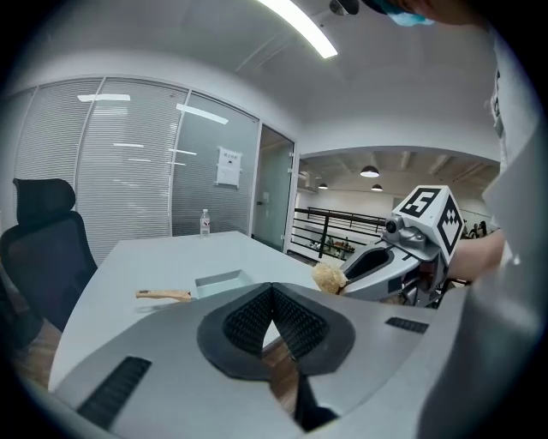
camera depth of the spot at pixel <186, 195>: 119.0 centimeters
the spot at pixel <279, 201> farther than the spot at pixel <199, 189> by: 108.5 centimeters
the spot at pixel <195, 310> to the spot at pixel <199, 189> straight line: 146.6 centimeters
the spot at pixel <195, 285> depth estimate: 35.2 centimeters
real distance the spot at pixel <195, 285> to the spot at pixel <244, 219>: 140.8 centimeters
est. distance the spot at pixel <170, 187> to the spot at pixel <186, 195>: 17.9 centimeters
